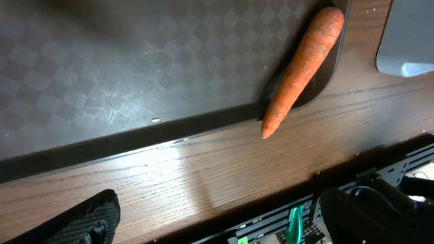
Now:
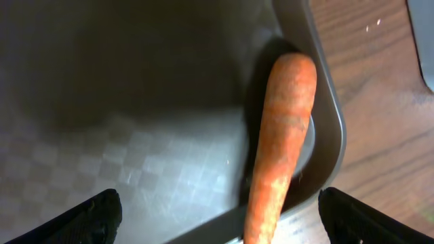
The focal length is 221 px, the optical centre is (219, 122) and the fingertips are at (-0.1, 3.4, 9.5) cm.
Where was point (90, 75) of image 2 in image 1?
out of view
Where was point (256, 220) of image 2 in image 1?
[280, 105]
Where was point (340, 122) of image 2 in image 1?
[335, 64]
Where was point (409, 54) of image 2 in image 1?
[377, 38]
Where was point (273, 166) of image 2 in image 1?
[302, 74]
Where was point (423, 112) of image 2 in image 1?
[367, 77]
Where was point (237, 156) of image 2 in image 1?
[271, 67]
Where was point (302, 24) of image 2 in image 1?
out of view
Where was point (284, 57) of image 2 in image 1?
[330, 8]
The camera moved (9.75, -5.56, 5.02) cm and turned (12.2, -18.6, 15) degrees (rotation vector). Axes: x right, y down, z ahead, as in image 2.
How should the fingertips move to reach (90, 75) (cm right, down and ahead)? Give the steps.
Match in image 1: out of view, so can't triangulate
Estimated depth ≈ 12.7 cm
Right of the camera = (x − centre x) × depth / focal length = (90 − 219) × 12.7 / 221 = -7.4 cm
Down from the camera = (y − centre y) × depth / focal length = (75 − 122) × 12.7 / 221 = -2.7 cm
From the fingertips = (right, down, depth) − fingertips = (-7.4, -2.7, 12.7) − (-0.1, 3.4, 9.5) = (-7.3, -6.1, 3.2) cm
Between the fingers? no
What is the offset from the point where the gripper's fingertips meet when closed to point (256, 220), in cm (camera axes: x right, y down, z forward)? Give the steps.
Match in image 1: (280, 105)
Lens distortion: small
Corrected for the turn = (280, 105) rotated by (-12.2, 18.6, -15) degrees = (366, 125)
Shift in x = 366 − 256 = 110 px
Pixels from centre = 366 − 219 = 147 px
Depth = (focal length × move right − pixels from centre × move ahead) / shift = (221 × 9.75 − 147 × 5.02) / 110 = (2154.75 − 737.94) / 110 = 1416.81 / 110 = 12.9 cm
Right of the camera = (x − centre x) × depth / focal length = (256 − 219) × 12.9 / 221 = 2.2 cm
Down from the camera = (y − centre y) × depth / focal length = (220 − 122) × 12.9 / 221 = 5.7 cm
From the fingertips = (right, down, depth) − fingertips = (2.2, 5.7, 12.9) − (-0.1, 3.4, 9.5) = (2.3, 2.3, 3.4) cm
Between the fingers? no
